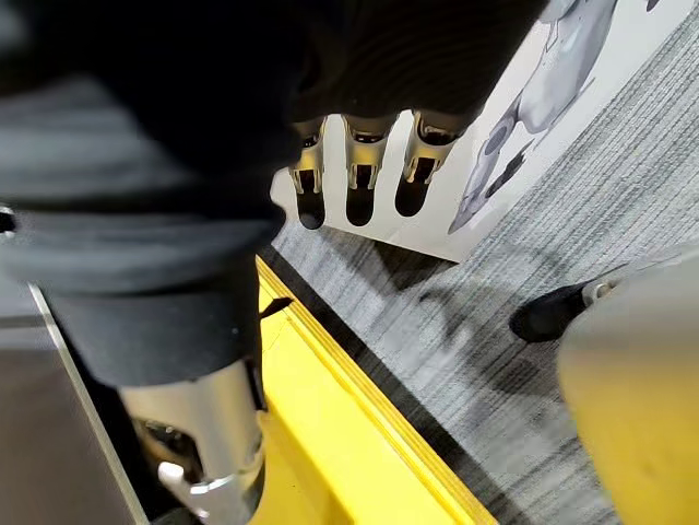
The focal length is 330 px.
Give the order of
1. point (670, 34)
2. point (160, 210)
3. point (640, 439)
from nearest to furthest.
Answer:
point (160, 210) → point (640, 439) → point (670, 34)

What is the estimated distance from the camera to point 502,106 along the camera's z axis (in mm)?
268

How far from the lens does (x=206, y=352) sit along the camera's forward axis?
0.205ft

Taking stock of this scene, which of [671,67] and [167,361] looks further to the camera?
[671,67]

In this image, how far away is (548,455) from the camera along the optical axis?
53.7 centimetres

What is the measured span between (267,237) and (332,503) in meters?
0.551

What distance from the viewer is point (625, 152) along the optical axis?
1.523 ft

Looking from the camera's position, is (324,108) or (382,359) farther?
(382,359)

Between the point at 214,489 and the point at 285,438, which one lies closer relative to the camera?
the point at 214,489

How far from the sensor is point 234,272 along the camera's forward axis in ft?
0.200

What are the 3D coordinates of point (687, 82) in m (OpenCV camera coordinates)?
(0.464, -0.260, 0.423)

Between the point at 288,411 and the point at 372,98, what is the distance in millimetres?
523

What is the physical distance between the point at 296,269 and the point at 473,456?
1.699 feet

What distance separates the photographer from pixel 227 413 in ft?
0.235

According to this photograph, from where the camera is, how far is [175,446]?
0.235 feet

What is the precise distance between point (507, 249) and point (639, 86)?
28.0 cm

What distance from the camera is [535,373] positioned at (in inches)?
21.32

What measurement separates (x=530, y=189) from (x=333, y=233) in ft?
1.227

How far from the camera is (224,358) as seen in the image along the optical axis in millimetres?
65

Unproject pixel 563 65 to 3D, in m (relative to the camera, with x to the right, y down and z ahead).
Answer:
(0.189, -0.180, 0.278)

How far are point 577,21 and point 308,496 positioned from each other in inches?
24.74

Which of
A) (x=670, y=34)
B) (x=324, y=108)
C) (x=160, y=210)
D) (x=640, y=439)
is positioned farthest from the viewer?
(x=670, y=34)

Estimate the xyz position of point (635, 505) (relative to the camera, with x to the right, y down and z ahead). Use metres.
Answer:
(0.149, 0.116, 0.163)
